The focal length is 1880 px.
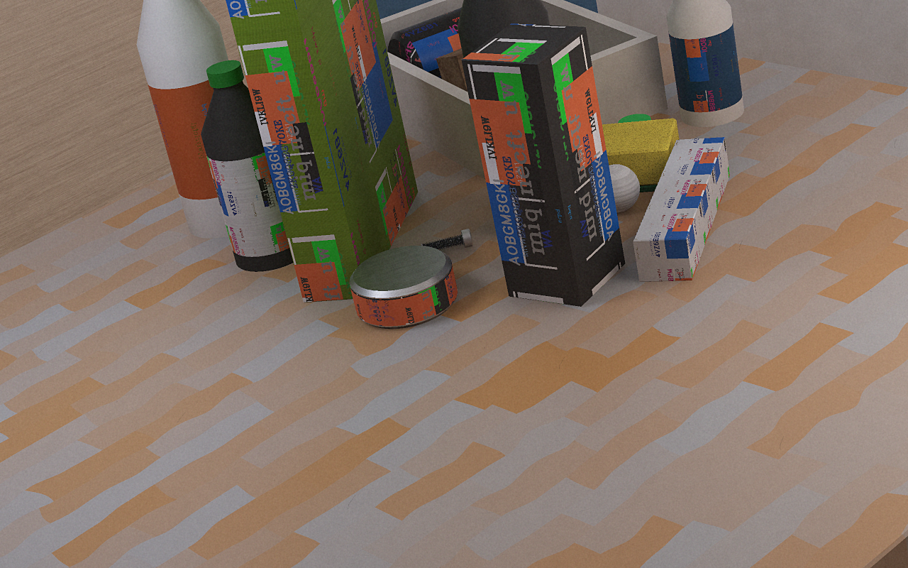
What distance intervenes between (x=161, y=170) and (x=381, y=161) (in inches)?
105.62

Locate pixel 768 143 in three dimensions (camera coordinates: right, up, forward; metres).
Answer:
(0.283, 0.126, 1.692)

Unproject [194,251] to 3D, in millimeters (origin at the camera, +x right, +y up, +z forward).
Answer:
(-238, 30, 1722)

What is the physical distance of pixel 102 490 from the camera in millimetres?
1381

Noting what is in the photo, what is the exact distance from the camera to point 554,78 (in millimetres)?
1416

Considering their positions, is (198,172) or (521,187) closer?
(521,187)

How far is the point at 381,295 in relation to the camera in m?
1.50

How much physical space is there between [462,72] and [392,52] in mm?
145

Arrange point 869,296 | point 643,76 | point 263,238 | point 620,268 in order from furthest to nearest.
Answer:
point 643,76 → point 263,238 → point 620,268 → point 869,296

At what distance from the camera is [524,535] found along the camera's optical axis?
48.39 inches

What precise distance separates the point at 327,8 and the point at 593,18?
1.307 ft

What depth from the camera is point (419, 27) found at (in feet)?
6.27

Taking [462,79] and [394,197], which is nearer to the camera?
[394,197]

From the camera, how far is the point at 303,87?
148.9 cm

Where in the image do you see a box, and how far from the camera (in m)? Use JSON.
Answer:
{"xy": [682, 210], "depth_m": 1.520}

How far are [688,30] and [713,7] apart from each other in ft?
0.10

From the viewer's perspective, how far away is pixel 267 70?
1488 millimetres

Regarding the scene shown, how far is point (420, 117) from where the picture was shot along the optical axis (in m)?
1.83
